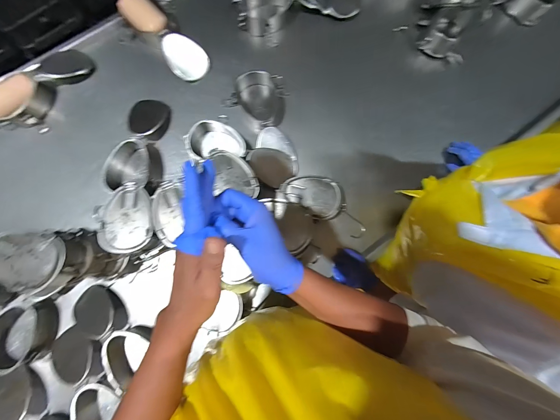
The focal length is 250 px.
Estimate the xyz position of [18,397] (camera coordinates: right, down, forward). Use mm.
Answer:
(-668, 478, 628)

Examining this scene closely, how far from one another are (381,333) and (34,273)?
671 mm

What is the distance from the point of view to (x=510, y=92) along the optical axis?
2.449 feet

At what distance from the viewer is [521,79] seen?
723 mm

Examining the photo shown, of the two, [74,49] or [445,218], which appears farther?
[74,49]

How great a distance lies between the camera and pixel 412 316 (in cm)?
35.7

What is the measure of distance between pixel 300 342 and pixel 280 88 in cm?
70.7

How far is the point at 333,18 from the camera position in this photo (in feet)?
2.789

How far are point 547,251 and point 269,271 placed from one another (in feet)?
1.168

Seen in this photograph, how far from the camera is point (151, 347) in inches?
11.51

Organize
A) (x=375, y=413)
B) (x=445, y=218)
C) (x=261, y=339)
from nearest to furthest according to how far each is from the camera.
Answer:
(x=375, y=413) < (x=261, y=339) < (x=445, y=218)

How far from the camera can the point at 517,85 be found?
2.400 feet

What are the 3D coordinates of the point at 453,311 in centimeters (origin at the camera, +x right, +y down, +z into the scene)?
(28.3, 16.6, 40.1)

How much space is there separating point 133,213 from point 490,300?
2.327 ft

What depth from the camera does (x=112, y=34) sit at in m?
0.789

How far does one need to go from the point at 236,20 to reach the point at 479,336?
1046 mm

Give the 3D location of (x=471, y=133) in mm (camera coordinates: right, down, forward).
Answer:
(646, -259, 829)

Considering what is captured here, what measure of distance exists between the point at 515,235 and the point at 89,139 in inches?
44.22

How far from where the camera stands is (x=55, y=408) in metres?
0.646

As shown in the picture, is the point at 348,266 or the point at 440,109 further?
the point at 440,109

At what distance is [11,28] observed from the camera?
1057 millimetres

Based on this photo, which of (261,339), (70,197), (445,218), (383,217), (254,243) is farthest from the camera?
(70,197)
